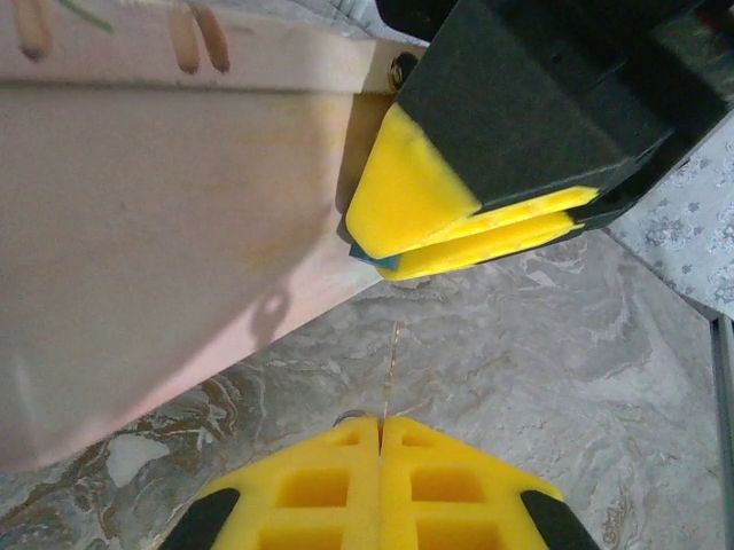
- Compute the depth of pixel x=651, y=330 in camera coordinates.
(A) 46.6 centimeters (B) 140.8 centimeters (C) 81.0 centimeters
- (A)
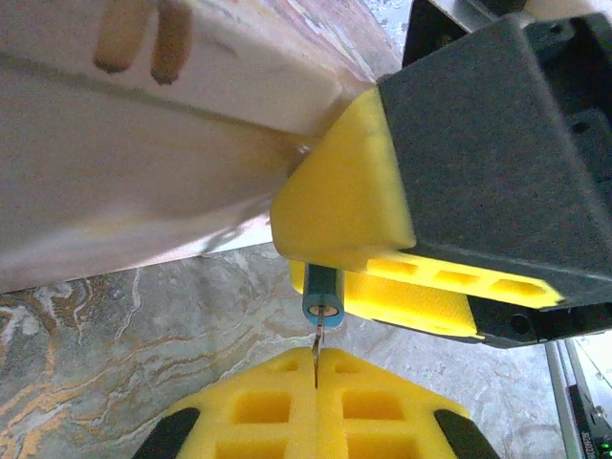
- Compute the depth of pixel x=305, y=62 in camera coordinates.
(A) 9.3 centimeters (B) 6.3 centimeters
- (B)
